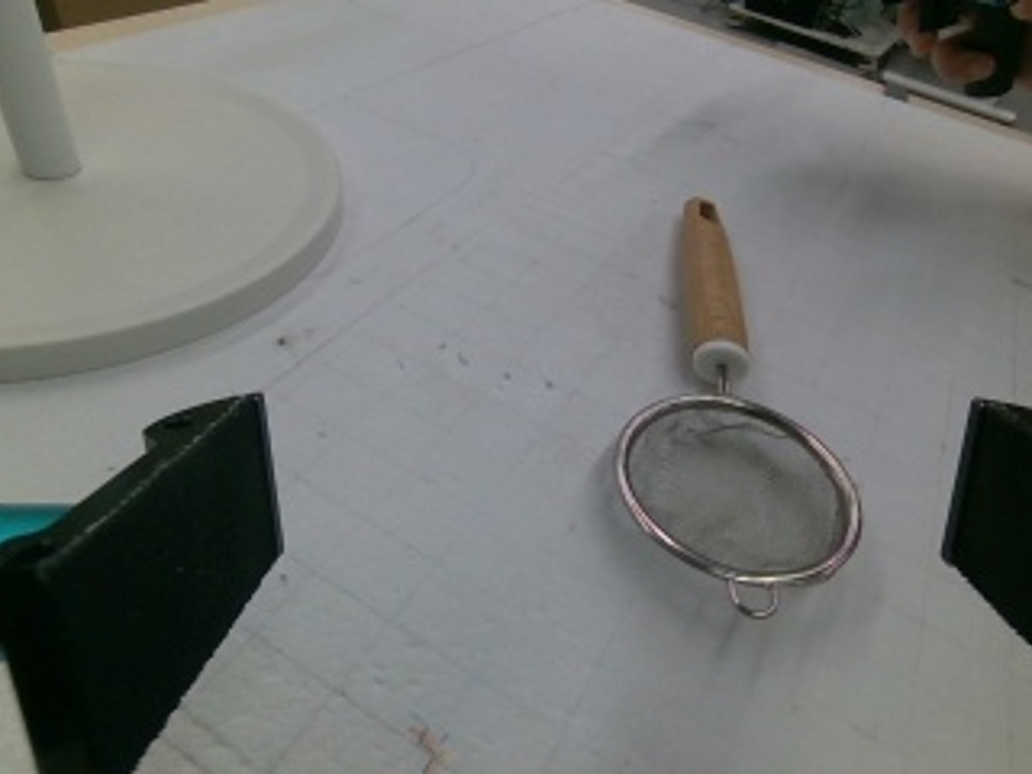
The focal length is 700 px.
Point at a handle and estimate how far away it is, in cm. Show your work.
Location: (714, 320)
Opposite edges: (686, 296), (737, 289)
Span in pixels = sqrt((737 - 686)^2 + (296 - 289)^2) = 51 px
True span ≈ 1.9 cm
Distance = focal length * true span / span in pixels = 700 * 1.9 / 51 = 26.1 cm
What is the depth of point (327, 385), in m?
0.22
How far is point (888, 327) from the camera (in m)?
0.30
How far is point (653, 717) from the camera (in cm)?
15.6
